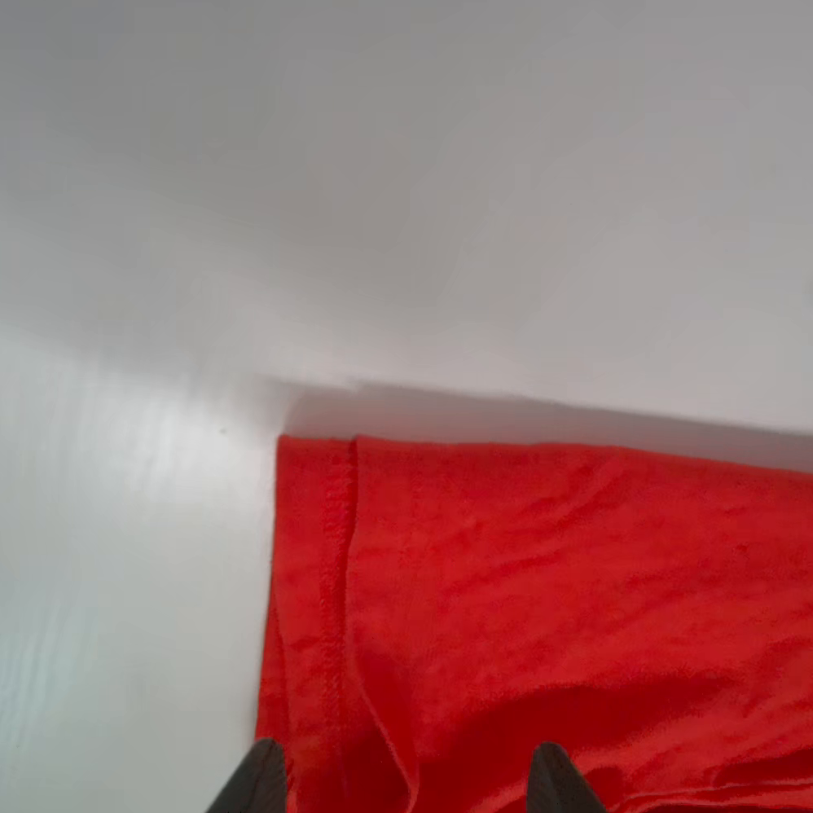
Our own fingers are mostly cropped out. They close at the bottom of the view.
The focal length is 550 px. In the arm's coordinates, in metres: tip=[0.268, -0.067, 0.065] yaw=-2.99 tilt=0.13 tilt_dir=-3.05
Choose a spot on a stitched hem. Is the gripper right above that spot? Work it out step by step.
Stitched hem: pixel (330, 573)
Where the gripper would land: (360, 567)
Offset right in the picture ≈ -0.007 m
Offset up in the picture ≈ -0.002 m
Picture right, in the arm's axes = (cos(yaw), sin(yaw)) = (cos(-2.99), sin(-2.99)) = (-0.989, -0.151)
Picture up, in the arm's axes = (-sin(yaw), cos(yaw)) = (0.151, -0.989)
Move = offset right × picture right + offset up × picture up = -0.007 × (-0.989, -0.151) + (-0.002) × (0.151, -0.989) = (0.007, 0.003) m
New position = tip + move = (0.268, -0.067) + (0.007, 0.003) = (0.275, -0.064) m
Distance to move = √(0.007² + 0.003²) = 0.008 m
Lined up (within 0.02 m)? 0.008 < 0.02, so yes
